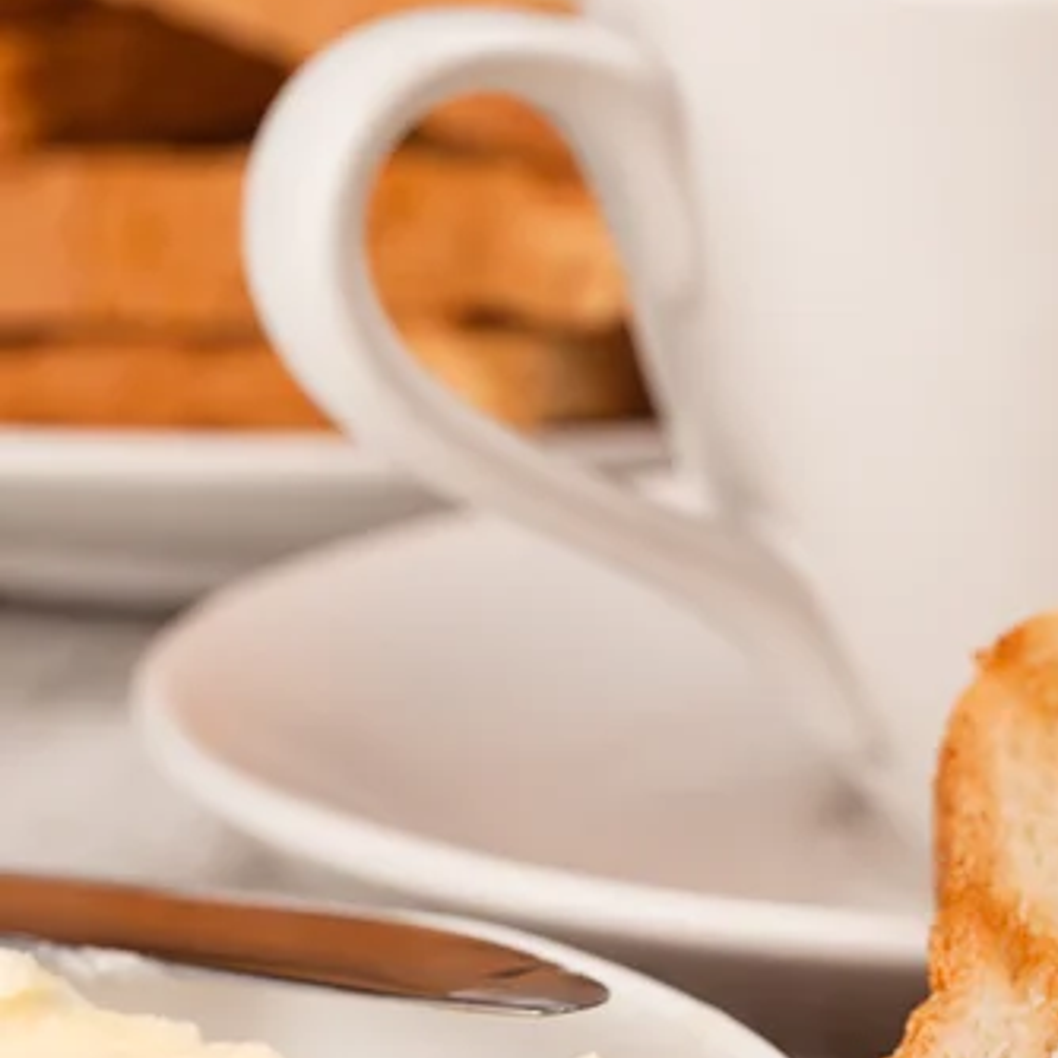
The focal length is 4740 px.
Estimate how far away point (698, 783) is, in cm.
47.1
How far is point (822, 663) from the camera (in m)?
0.455
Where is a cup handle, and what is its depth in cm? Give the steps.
Location: (416, 403)
Endpoints: (327, 49), (853, 771)
Span in pixels = sqrt((853 - 327)^2 + (771 - 49)^2) = 893 px
Physical span ≈ 8.3 cm
Depth = focal length * physical span / span in pixels = 4740 * 8.3 / 893 = 44.1 cm
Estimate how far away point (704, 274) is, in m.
0.444
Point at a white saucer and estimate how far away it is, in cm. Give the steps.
Location: (543, 771)
Endpoints: (194, 612), (923, 936)
Span in pixels = sqrt((923 - 194)^2 + (936 - 612)^2) = 798 px
Physical span ≈ 7.9 cm
Depth = focal length * physical span / span in pixels = 4740 * 7.9 / 798 = 46.9 cm
